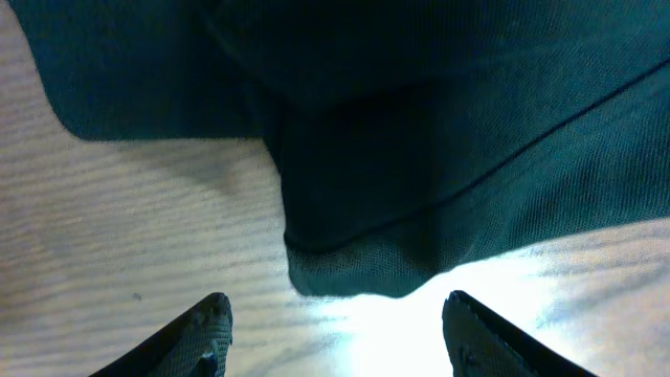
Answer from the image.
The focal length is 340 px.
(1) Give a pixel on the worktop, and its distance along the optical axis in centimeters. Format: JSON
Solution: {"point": [356, 325], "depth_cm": 14.4}
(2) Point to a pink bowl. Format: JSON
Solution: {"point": null}
